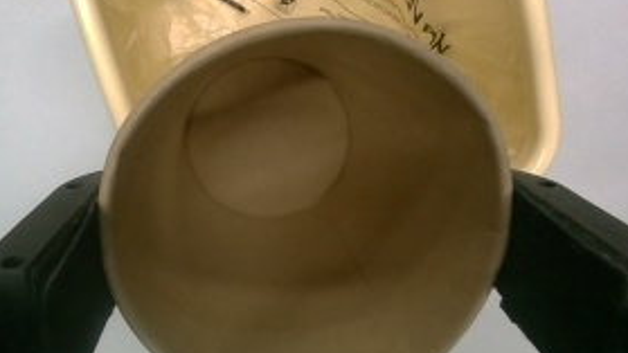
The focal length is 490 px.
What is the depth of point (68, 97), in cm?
30.0
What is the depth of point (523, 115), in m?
0.19
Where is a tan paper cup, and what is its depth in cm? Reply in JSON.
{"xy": [307, 183], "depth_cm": 16.5}
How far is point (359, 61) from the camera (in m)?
0.10
